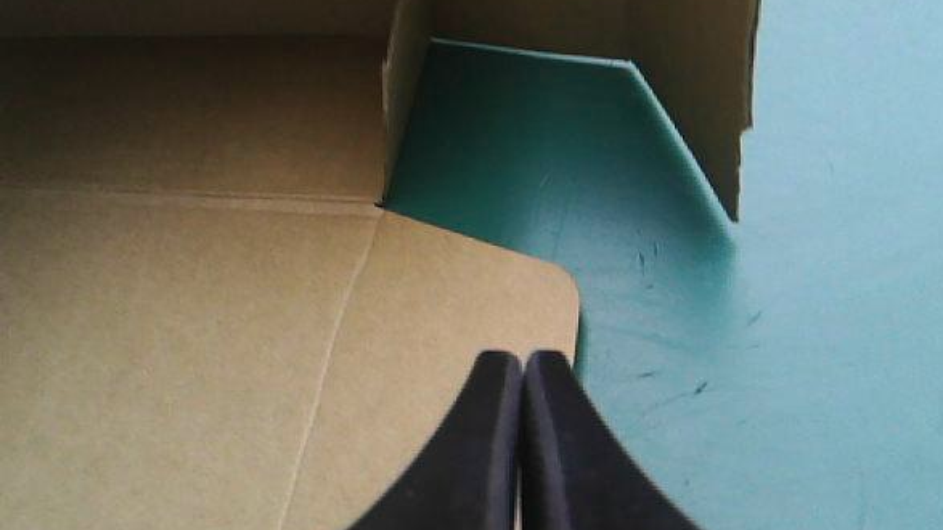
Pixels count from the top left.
Range to the teal-green cover at (868, 172)?
approximately 12.4 in
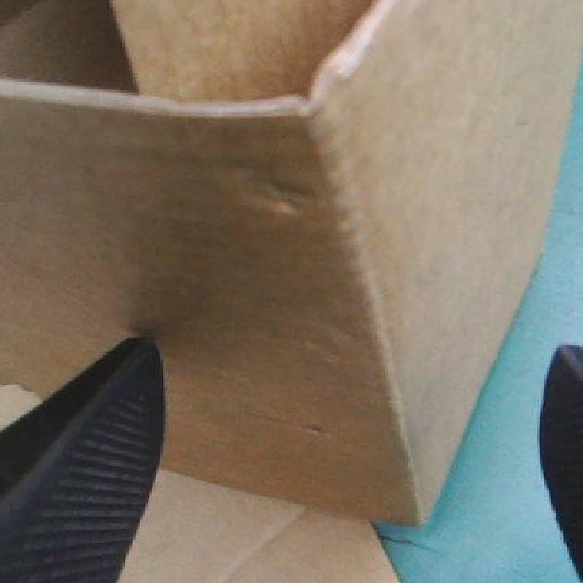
Range to the box at (232, 239)?
approximately 3.4 in
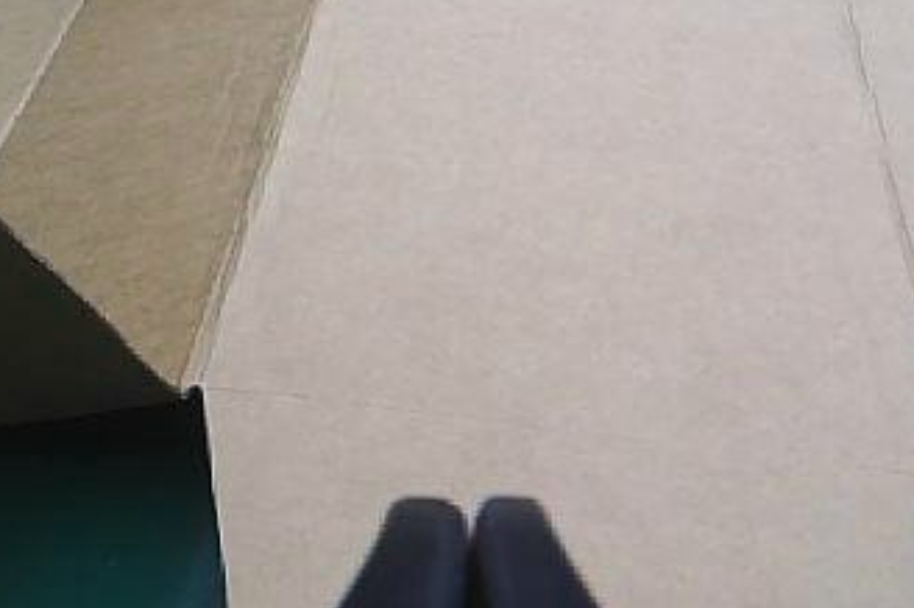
Range to the box at (594, 188)?
approximately 15.2 in
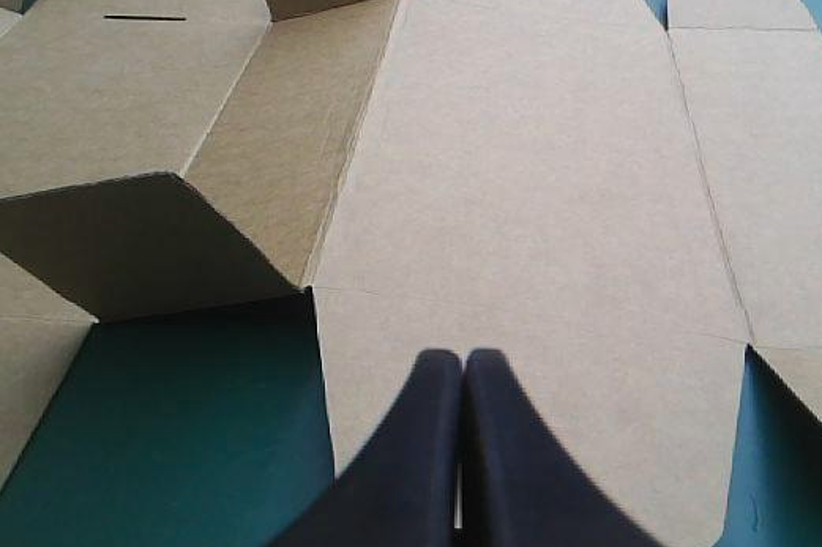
Range to the box at (534, 141)?
approximately 16.0 in
